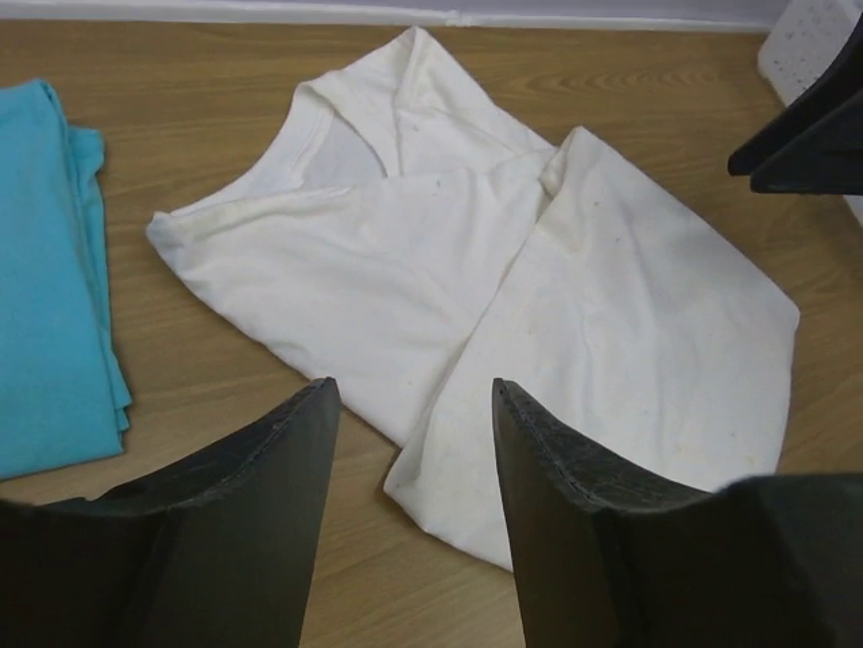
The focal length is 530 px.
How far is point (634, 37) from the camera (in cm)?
51.6
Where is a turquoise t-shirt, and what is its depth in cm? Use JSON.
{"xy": [64, 394], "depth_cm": 25.2}
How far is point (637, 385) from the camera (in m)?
0.363
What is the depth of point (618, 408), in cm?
35.3
